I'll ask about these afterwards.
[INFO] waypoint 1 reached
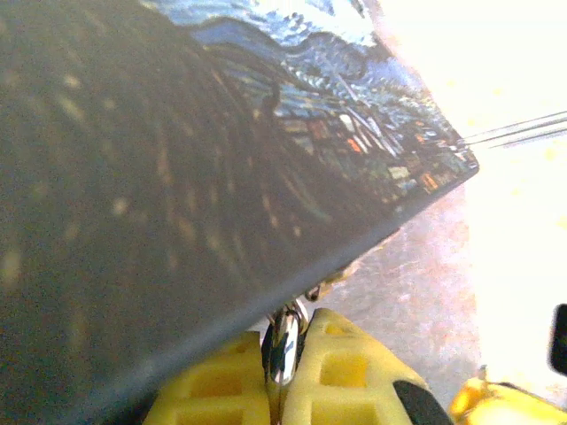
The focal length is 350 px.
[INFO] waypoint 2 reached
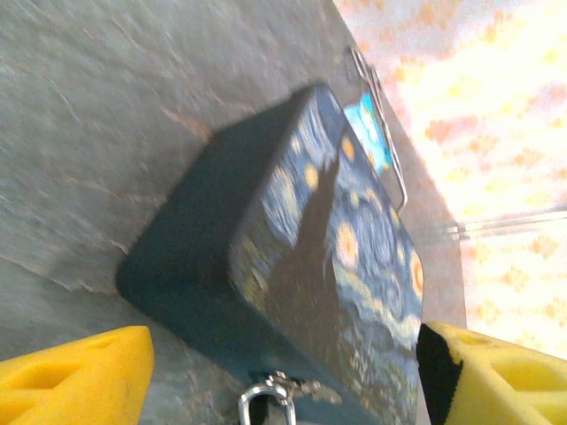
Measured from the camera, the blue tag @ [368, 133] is 38.9 centimetres away.
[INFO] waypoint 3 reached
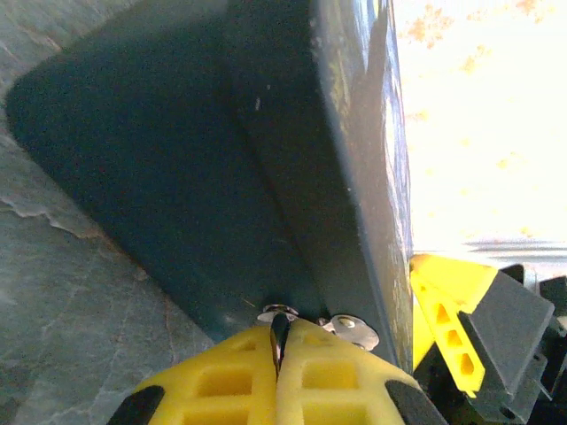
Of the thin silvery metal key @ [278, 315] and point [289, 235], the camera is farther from the thin silvery metal key @ [278, 315].
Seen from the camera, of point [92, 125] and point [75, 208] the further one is point [75, 208].
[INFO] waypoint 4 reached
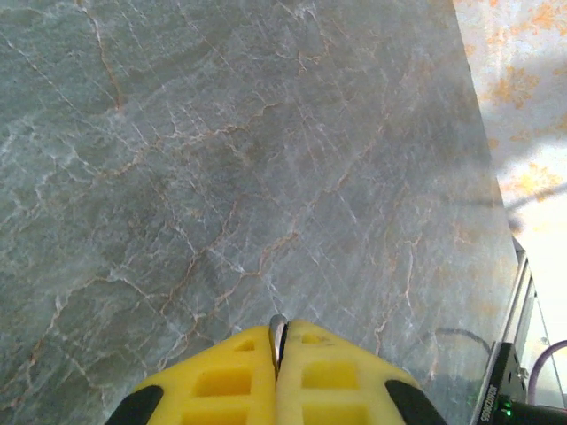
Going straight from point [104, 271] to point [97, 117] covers 4.8 centimetres.
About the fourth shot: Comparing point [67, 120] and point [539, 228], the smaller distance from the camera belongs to point [67, 120].
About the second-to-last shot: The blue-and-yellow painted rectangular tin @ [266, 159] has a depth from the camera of 5.9 centimetres.
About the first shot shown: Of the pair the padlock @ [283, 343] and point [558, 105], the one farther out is point [558, 105].
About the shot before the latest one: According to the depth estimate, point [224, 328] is 12.9 centimetres from the camera.
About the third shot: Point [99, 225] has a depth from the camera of 9.7 centimetres.
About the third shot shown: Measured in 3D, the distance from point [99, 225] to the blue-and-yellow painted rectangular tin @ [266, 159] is 6.3 centimetres.
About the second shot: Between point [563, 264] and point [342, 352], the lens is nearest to point [342, 352].
